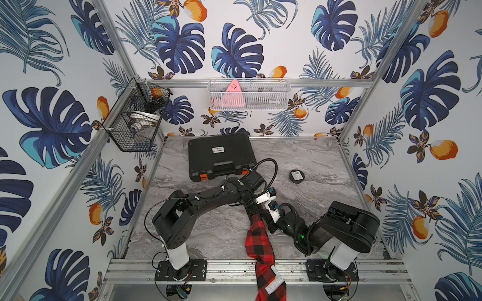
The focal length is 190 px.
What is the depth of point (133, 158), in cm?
96.8
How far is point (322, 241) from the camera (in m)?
0.619
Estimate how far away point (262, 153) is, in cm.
116.6
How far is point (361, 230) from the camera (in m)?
0.474
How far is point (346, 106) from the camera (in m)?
1.091
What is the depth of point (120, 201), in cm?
85.1
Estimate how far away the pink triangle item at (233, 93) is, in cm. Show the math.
Edges: (233, 79), (233, 107)
Real size ≈ 13.1 cm
Size in pixels = 107 - 79 = 28 px
Depth = focal length × real size / size in pixels = 190 × 13.1 / 28 = 88.9 cm
